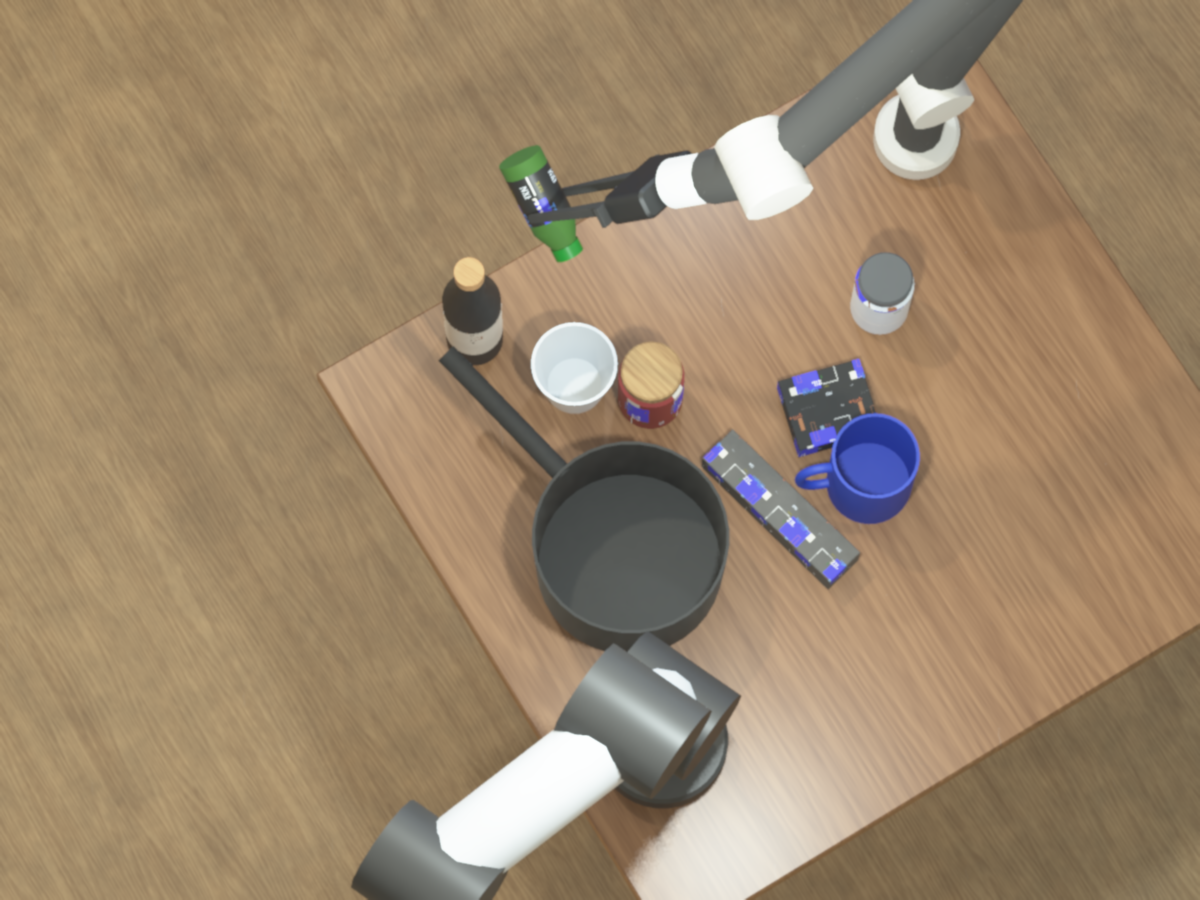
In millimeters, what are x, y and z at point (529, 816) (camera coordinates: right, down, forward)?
(-66, 342, 3987)

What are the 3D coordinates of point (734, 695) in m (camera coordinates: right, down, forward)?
(0.131, 0.239, 4.156)

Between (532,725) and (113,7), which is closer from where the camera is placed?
(532,725)

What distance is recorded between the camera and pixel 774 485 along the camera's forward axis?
4.405m

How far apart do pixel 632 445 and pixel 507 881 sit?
37.48 inches

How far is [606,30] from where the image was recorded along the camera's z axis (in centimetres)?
540.7

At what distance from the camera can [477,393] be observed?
4.330 metres

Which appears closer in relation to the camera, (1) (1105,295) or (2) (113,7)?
(1) (1105,295)

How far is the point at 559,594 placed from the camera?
4.408 meters

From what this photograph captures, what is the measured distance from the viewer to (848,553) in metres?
4.387

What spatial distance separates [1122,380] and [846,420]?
0.298 m

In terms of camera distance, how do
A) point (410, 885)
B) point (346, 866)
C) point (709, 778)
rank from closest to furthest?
point (410, 885) < point (709, 778) < point (346, 866)

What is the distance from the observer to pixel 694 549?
442.1cm

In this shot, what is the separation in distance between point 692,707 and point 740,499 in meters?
0.475

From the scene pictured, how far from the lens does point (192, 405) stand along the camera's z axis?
527.6cm

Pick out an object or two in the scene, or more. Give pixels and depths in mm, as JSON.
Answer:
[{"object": "pot", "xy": [617, 532], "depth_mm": 4426}, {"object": "jar", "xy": [882, 293], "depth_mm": 4387}]

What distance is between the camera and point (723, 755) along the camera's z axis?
4334mm

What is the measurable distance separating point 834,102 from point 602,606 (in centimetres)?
67.6
